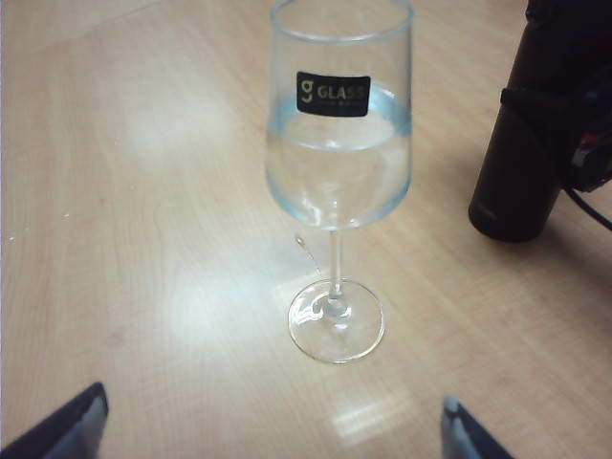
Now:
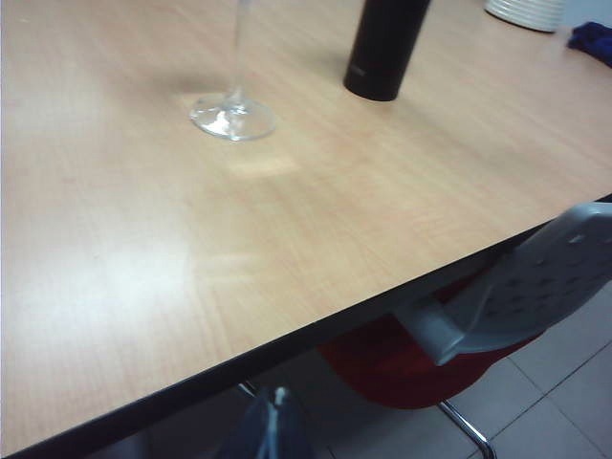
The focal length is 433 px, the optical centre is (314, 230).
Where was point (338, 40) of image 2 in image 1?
[463, 129]
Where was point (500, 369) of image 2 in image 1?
out of view
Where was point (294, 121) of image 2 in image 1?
[407, 310]
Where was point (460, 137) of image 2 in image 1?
out of view
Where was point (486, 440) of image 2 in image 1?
out of view
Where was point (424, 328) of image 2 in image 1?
out of view
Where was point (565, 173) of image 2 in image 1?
out of view
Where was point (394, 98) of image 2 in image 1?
[535, 237]
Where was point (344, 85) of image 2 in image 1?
[470, 219]
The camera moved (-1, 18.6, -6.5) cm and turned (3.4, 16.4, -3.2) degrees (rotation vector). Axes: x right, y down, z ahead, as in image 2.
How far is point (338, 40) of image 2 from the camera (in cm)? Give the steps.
In image 1: (463, 129)
Lens distortion: small
Corrected for the turn = (463, 129) rotated by (-3.4, -16.4, 3.2) degrees = (337, 165)
Disparity in y = 165 - 40 = 125 px
Pixels from centre = 165 - 230 = -65 px
Depth = (focal length * move down - pixels from centre * move ahead) / disparity = (433 * 18.6 - (-65) * (-6.5)) / 125 = (8053.8 - 422.5) / 125 = 7631.3 / 125 = 61.1 cm
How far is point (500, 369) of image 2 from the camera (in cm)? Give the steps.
In image 1: out of view, so can't triangulate
Estimated depth ~ 126.3 cm
